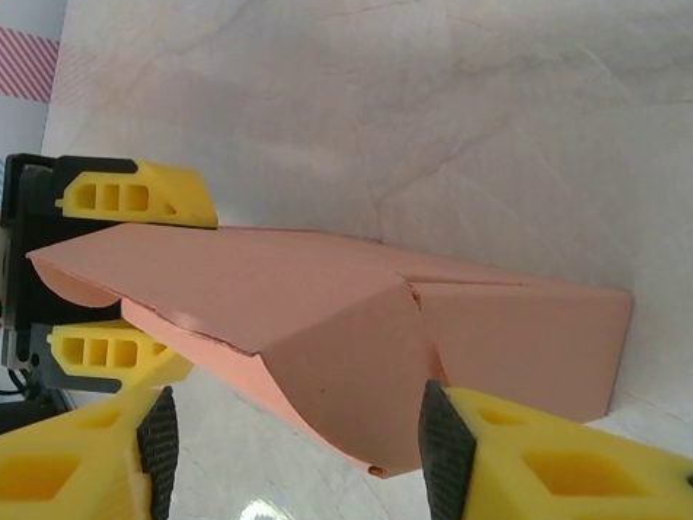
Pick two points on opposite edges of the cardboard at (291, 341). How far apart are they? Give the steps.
Real size ~ 20.2 cm
Edges: (61, 296), (607, 404)
Apparent size = sqrt((607 - 61)**2 + (404 - 296)**2) = 557 px
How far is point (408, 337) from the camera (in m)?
0.122
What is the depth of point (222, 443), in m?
0.351
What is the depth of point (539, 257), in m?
0.202
